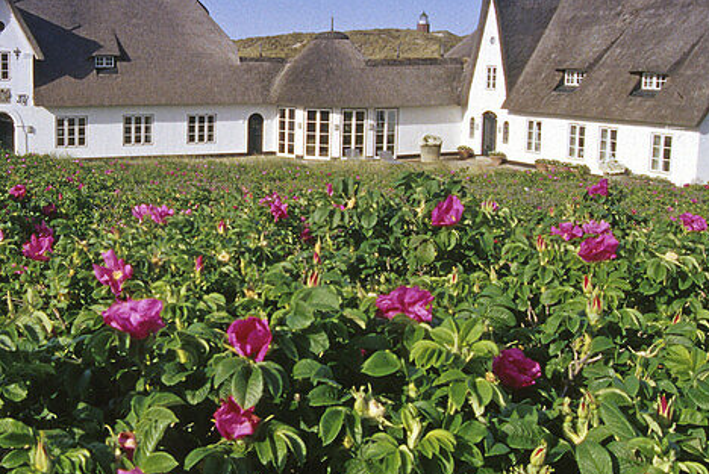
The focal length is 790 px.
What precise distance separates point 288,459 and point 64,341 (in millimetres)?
877

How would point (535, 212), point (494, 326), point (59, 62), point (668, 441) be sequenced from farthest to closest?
point (59, 62)
point (535, 212)
point (494, 326)
point (668, 441)

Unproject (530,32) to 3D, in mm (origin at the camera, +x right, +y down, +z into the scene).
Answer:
(7640, -9386, 37767)

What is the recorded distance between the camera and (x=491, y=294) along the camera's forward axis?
373 cm

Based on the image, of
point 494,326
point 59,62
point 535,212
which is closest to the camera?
point 494,326

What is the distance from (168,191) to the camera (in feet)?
39.5

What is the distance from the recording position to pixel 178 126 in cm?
3364

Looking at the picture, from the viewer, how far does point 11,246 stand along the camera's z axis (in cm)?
490

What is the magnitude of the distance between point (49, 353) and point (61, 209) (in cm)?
520

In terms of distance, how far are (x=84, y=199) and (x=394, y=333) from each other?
6.59 metres

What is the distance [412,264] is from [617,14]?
34.1 m

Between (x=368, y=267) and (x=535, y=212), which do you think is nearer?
(x=368, y=267)

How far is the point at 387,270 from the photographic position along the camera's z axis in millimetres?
4934

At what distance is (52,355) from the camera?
9.05ft

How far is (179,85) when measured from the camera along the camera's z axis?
33272mm

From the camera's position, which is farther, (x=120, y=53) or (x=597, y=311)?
(x=120, y=53)

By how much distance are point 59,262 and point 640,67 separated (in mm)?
31495

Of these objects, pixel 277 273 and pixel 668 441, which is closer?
pixel 668 441

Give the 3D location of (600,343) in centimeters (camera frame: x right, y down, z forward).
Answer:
(92, 40, 351)

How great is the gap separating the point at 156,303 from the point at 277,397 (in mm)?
547

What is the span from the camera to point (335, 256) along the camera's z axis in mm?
4433

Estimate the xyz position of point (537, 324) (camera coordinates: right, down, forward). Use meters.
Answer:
(0.79, 0.38, 4.01)

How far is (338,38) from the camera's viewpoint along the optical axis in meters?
35.1
